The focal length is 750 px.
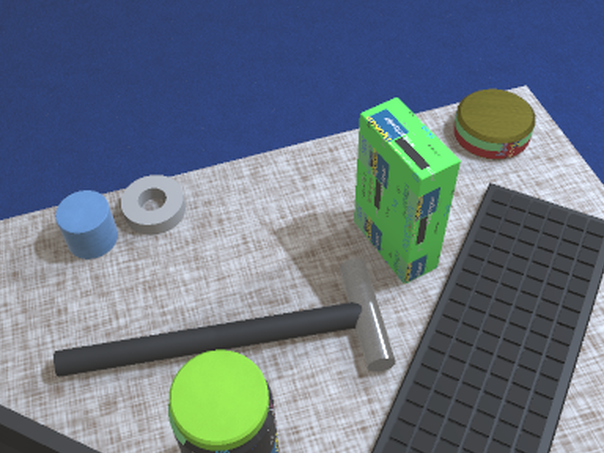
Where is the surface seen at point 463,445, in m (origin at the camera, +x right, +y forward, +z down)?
(0.134, 0.663, 0.184)

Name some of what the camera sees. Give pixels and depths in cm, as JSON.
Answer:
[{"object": "box", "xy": [403, 189], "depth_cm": 67.9}, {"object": "can", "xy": [494, 123], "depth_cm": 85.5}]

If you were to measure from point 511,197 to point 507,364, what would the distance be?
19.6 centimetres

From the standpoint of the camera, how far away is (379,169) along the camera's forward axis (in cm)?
70.3

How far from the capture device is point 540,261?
0.768m

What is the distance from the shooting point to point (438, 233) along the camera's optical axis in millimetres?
729

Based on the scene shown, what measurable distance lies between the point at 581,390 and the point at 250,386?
326 mm

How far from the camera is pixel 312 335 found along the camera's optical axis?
0.741 m

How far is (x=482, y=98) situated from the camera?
0.879m

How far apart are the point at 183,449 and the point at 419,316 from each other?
29.1cm

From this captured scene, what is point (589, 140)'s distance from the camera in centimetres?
208.3

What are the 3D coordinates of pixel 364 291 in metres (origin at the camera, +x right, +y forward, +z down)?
(0.058, 0.739, 0.062)

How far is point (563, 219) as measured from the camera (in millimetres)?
798

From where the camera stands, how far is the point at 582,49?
2.298m
